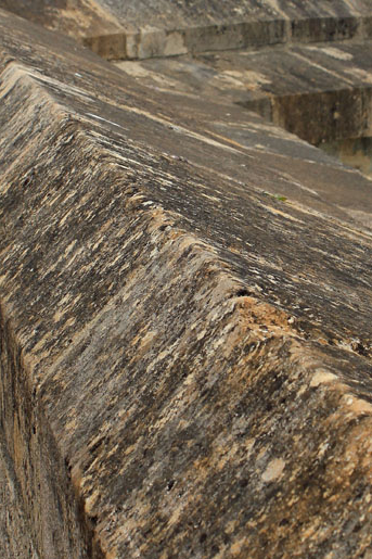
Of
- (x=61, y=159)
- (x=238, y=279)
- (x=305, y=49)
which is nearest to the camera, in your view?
(x=238, y=279)

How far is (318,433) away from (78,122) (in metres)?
1.18

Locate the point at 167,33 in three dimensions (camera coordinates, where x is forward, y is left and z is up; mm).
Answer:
(4737, 76, 1006)

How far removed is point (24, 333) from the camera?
65.8 inches

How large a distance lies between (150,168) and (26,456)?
21.5 inches

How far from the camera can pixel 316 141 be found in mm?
4598

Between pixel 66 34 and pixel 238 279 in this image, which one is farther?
pixel 66 34

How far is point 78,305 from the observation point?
1.60m

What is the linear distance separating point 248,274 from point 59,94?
1098 mm

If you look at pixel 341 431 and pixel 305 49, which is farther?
pixel 305 49

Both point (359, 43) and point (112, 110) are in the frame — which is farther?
point (359, 43)

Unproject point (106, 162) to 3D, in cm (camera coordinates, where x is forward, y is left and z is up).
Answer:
(188, 13, 19)

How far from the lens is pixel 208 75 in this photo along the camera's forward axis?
15.0 ft

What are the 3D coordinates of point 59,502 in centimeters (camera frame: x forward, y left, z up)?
(143, 15, -27)

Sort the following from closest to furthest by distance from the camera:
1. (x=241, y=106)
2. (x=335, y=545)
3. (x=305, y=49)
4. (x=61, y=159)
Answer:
(x=335, y=545)
(x=61, y=159)
(x=241, y=106)
(x=305, y=49)

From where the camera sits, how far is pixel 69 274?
66.4 inches

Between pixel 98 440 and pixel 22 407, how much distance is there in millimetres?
378

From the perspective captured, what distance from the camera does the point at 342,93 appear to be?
457cm

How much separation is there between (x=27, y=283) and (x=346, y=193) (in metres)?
1.59

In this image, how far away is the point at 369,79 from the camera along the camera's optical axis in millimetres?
4746

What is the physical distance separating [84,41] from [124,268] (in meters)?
3.02

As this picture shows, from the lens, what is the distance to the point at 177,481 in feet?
3.87

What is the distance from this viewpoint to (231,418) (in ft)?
3.84
